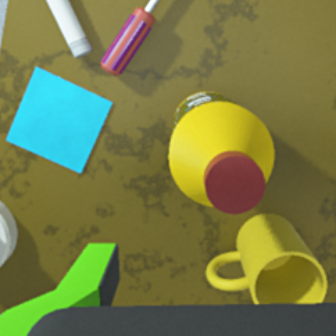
The image puts pixel x=276, y=174 at a depth of forty-one centimetres.
From the viewpoint of this photo, the bottle at x=213, y=136 is twenty-two centimetres away.
Measured point to point, the mug at x=281, y=272 and pixel x=321, y=24 are twenty-six centimetres apart.
Between the tile at x=59, y=119 and the screwdriver at x=136, y=26, the distance is twelve centimetres.
From the lens, the screwdriver at x=136, y=26 is about thirty-six centimetres away.
The direct distance between pixel x=281, y=136 and the bottle at x=213, y=136 works out to twenty centimetres.
